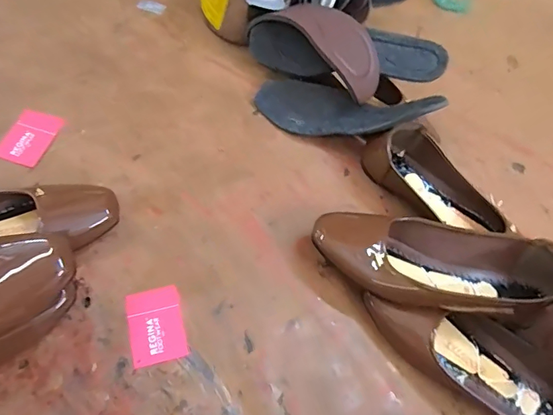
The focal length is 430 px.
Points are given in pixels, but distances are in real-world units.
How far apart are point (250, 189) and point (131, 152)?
0.503 ft

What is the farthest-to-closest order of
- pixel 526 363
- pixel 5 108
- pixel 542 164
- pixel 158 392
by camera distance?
1. pixel 542 164
2. pixel 5 108
3. pixel 526 363
4. pixel 158 392

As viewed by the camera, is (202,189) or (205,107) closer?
(202,189)

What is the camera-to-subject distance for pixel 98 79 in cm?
56.9

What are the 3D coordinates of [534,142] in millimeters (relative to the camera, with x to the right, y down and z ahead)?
(377, -96, 651)

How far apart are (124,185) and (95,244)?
0.257 feet

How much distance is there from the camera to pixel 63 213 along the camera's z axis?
448mm

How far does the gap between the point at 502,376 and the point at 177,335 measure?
335 mm

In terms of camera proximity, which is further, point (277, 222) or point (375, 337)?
point (277, 222)

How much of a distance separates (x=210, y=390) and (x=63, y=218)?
0.758 ft

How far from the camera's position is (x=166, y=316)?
1.450 ft

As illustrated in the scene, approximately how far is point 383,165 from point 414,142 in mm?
68

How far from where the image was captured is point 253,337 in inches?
17.49

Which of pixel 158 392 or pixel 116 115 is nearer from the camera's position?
pixel 158 392

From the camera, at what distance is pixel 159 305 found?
0.446m

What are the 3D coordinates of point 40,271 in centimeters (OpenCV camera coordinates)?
(-20.7, 5.6, 37.0)

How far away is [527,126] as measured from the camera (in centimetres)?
66.5

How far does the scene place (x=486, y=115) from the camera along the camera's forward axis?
658mm

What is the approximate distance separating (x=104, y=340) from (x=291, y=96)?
1.234 feet

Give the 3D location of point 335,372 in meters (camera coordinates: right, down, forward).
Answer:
(0.058, 0.164, 0.436)

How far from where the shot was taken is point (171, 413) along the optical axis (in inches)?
15.56

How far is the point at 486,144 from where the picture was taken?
634 millimetres

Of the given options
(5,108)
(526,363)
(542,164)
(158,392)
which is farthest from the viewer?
(542,164)
